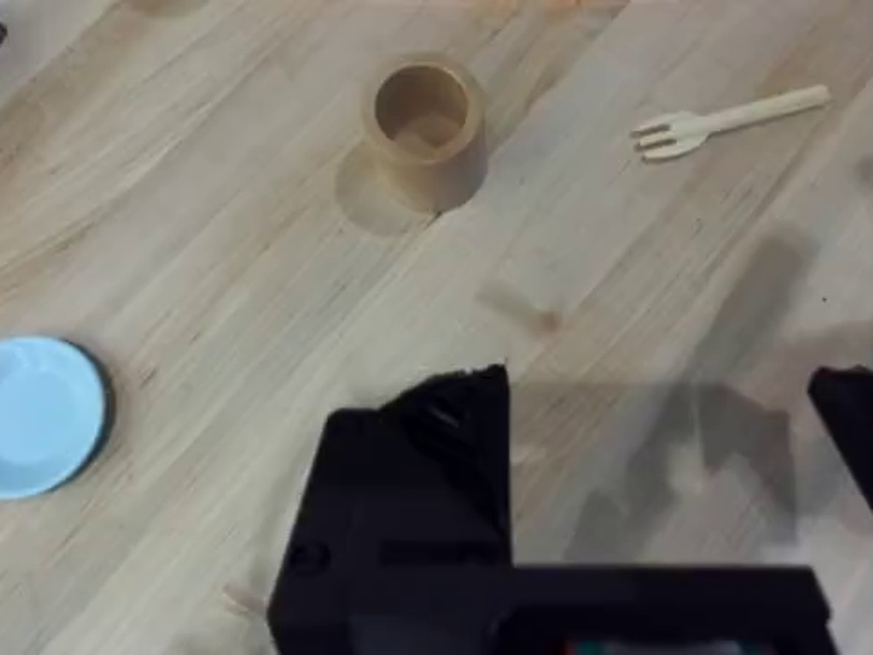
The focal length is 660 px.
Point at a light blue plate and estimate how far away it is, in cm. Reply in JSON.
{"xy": [19, 415], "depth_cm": 32.9}
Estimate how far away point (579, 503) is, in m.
0.329
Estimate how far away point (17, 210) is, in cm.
35.7
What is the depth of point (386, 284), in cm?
35.1
